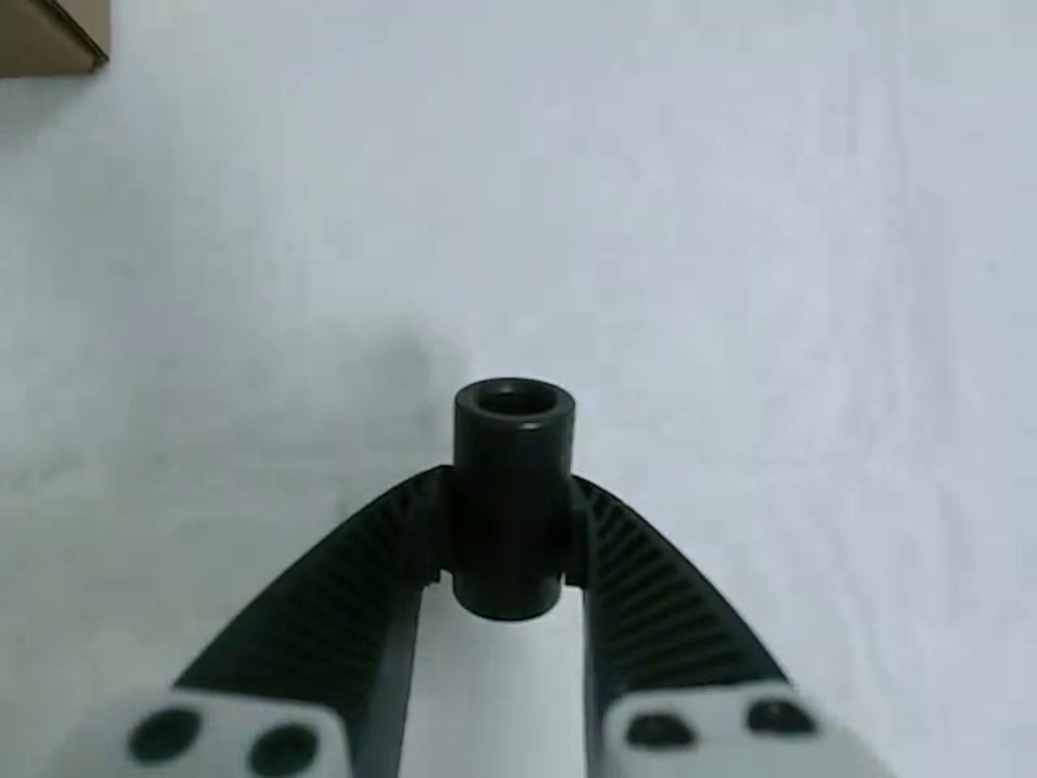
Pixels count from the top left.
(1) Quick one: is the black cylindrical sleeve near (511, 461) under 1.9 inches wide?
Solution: Yes
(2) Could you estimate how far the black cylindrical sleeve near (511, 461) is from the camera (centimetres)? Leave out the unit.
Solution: 11.7
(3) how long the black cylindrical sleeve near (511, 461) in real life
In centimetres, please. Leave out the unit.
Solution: 4.3
